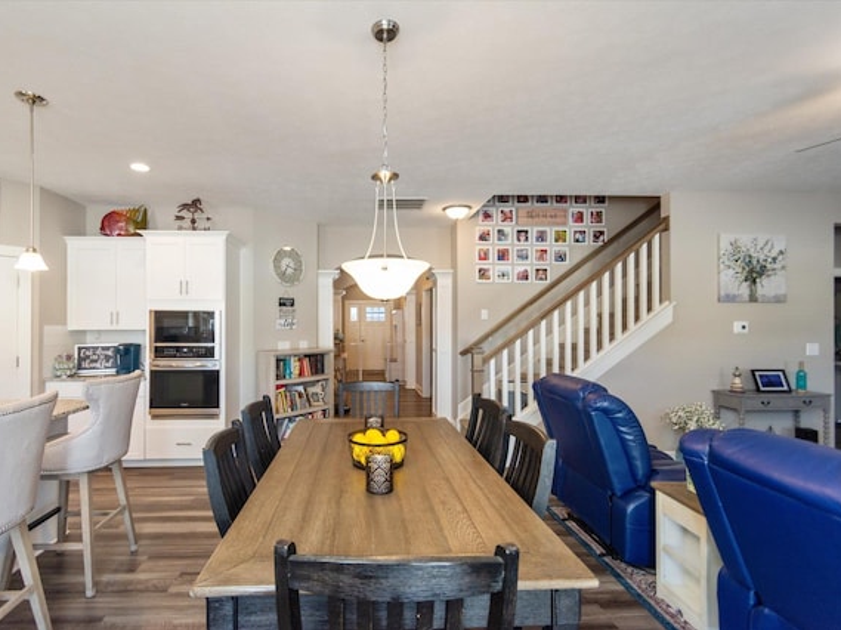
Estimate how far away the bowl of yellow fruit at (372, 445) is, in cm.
182.9
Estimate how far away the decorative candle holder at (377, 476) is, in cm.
155.4
